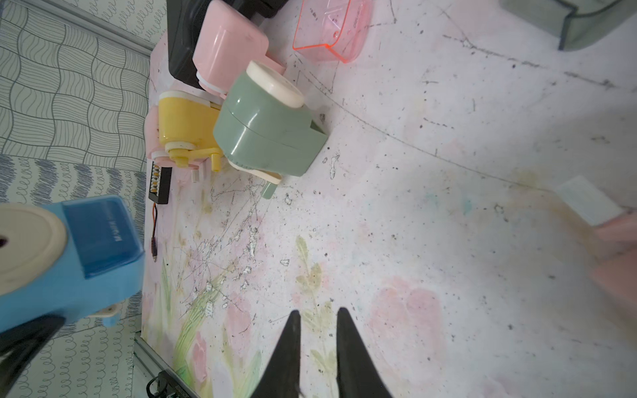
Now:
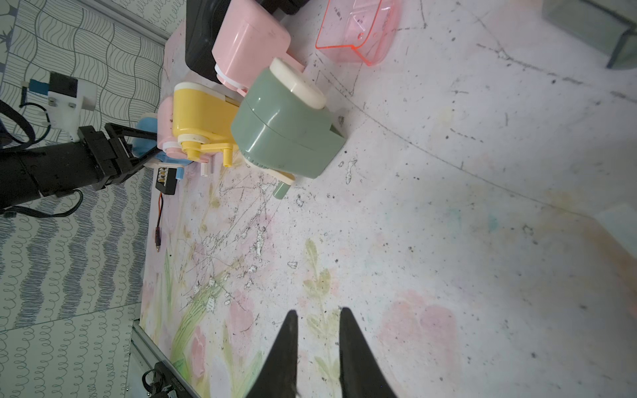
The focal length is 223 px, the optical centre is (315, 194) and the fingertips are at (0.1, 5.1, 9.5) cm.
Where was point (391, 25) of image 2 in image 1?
[363, 22]
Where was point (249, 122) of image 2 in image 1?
[231, 125]
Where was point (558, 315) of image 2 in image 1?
[530, 287]
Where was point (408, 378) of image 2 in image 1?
[398, 361]
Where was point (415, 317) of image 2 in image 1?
[401, 302]
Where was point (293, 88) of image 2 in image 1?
[269, 89]
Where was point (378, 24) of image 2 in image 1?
[351, 22]
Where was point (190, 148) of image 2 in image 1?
[178, 155]
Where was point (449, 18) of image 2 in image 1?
[416, 11]
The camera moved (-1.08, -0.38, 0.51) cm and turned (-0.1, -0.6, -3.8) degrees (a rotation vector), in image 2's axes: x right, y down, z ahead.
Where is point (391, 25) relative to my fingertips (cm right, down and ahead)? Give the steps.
Same point in image 1: (363, 22)
Lens distortion: small
Corrected for the turn = (363, 22) rotated by (0.1, 0.6, 3.8) degrees = (377, 25)
Shift in x = 377 - 391 = -14 px
Pixels from centre = 377 - 315 = 62 px
Depth = (focal length * move right - pixels from centre * move ahead) / shift = (223 * (-1.08) - 62 * 0.51) / (-14) = (-240.84 - 31.62) / (-14) = -272.46 / (-14) = 19.5 cm
Right of the camera ≈ 6.6 cm
Down from the camera ≈ -13.8 cm
From the fingertips = (right, down, depth) - fingertips = (6.6, -13.8, 19.5) - (0.1, 5.1, 9.5) = (6.5, -18.9, 10.0) cm
Would closing now pinch that exact spot? no
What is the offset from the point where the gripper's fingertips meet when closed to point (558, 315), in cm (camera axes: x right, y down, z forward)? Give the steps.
Same point in image 1: (530, 287)
Lens distortion: small
Corrected for the turn = (530, 287) rotated by (0.1, 0.6, 3.8) degrees = (528, 302)
Shift in x = 528 - 558 = -30 px
Pixels from centre = 528 - 315 = 213 px
Depth = (focal length * move right - pixels from centre * move ahead) / shift = (223 * (-1.08) - 213 * 0.51) / (-30) = (-240.84 - 108.63) / (-30) = -349.47 / (-30) = 11.6 cm
Right of the camera ≈ 12.7 cm
Down from the camera ≈ 5.9 cm
From the fingertips = (right, down, depth) - fingertips = (12.7, 5.9, 11.6) - (0.1, 5.1, 9.5) = (12.6, 0.8, 2.1) cm
Would closing now pinch that exact spot? no
